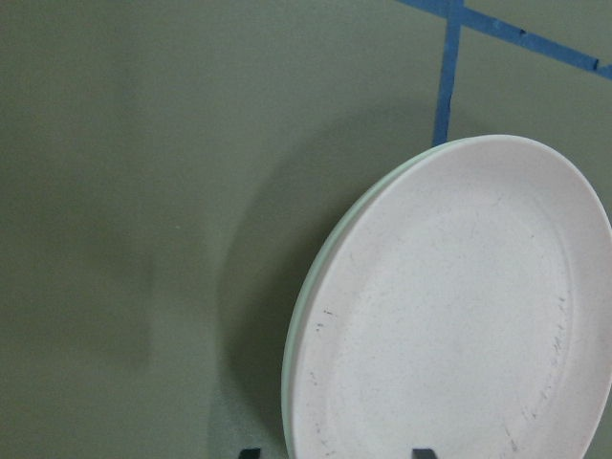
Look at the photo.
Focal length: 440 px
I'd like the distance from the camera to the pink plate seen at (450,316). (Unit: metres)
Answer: approx. 0.242 metres
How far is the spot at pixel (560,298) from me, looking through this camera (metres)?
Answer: approx. 0.276 metres
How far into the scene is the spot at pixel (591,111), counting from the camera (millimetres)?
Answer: approx. 288 millimetres
